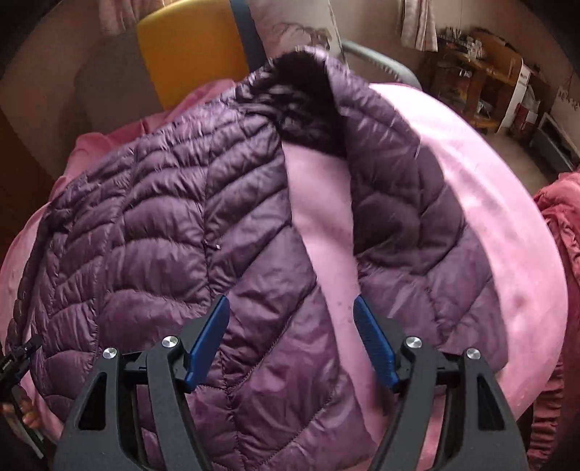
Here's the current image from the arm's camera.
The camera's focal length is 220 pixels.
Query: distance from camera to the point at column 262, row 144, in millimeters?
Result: Roughly 230 mm from the viewpoint.
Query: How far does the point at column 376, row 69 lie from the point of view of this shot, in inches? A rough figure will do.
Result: 22 in from the camera.
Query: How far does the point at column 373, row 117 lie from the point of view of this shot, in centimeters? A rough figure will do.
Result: The depth is 17 cm.
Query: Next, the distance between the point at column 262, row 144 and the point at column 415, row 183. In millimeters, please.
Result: About 163 mm, straight-line.
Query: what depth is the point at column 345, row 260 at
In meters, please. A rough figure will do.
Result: The camera is 0.18 m from the point at column 345, row 260.
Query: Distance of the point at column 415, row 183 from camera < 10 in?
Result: yes
